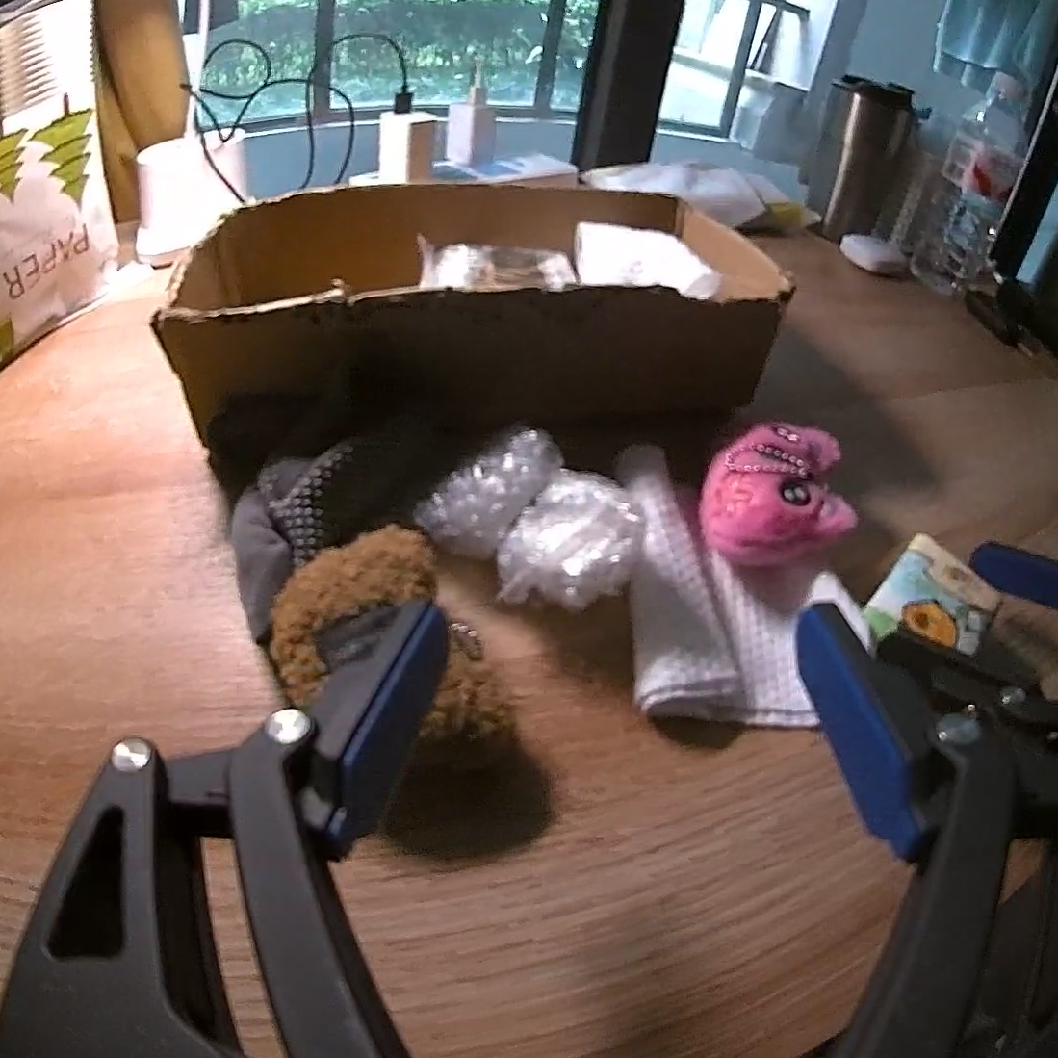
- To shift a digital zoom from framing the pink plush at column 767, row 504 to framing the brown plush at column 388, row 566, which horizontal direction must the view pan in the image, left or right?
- Left
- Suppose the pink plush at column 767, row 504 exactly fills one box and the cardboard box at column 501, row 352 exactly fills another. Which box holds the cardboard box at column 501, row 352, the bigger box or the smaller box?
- The bigger box
